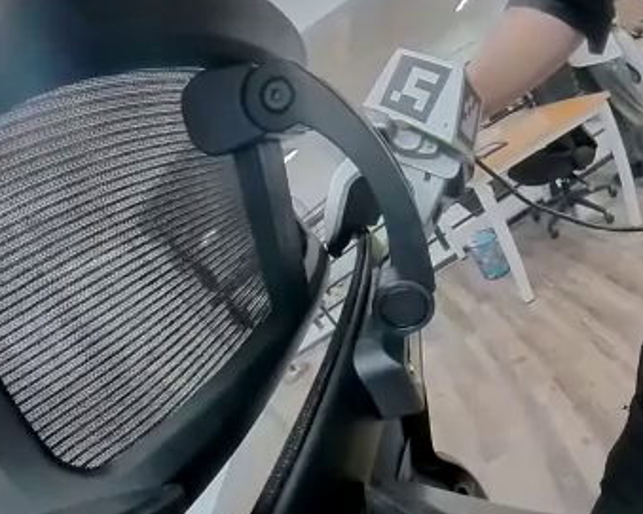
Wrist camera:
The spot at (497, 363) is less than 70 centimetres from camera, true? No
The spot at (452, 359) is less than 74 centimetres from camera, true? No
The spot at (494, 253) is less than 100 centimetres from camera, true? No
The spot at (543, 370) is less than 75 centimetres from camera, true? No
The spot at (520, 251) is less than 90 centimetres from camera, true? No
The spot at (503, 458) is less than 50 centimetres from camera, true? No
